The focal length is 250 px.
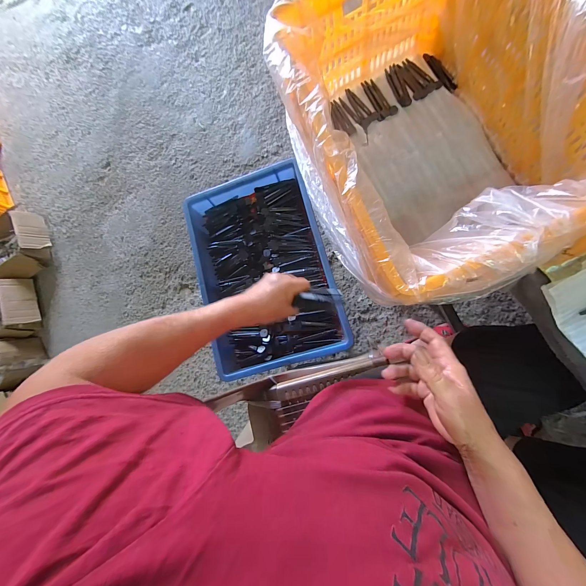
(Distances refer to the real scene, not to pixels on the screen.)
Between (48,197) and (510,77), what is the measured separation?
5.463ft

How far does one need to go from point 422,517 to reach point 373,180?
518 mm

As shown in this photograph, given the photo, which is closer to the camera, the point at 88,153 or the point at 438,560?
the point at 438,560

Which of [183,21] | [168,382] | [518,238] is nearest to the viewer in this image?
[518,238]

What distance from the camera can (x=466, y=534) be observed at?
20.5cm

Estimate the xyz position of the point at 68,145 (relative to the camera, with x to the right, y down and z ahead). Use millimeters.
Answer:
(-1033, -678, 1162)

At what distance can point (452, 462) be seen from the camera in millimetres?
269

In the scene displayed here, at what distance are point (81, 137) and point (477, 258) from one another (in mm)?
1616

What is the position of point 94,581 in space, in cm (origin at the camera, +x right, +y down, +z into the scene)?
(-8.4, 12.1, 10.6)

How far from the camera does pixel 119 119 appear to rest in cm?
112.8

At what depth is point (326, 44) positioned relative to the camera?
441 mm

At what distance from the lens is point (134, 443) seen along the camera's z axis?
0.605 feet

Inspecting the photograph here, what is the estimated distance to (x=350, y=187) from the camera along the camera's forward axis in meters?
0.328

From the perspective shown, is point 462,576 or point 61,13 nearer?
point 462,576

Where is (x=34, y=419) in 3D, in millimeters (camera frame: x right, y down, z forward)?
(-182, 90, 178)

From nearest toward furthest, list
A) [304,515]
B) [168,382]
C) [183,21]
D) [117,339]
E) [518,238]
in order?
[304,515] → [117,339] → [518,238] → [168,382] → [183,21]

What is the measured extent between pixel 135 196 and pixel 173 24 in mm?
776

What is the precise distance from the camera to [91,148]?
1.144m

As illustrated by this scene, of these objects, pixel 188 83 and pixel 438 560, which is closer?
pixel 438 560

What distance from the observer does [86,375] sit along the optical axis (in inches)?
8.66

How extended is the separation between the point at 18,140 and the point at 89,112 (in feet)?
1.326

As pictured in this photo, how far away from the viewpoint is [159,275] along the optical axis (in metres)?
1.034

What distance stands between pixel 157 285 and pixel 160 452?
0.965 metres
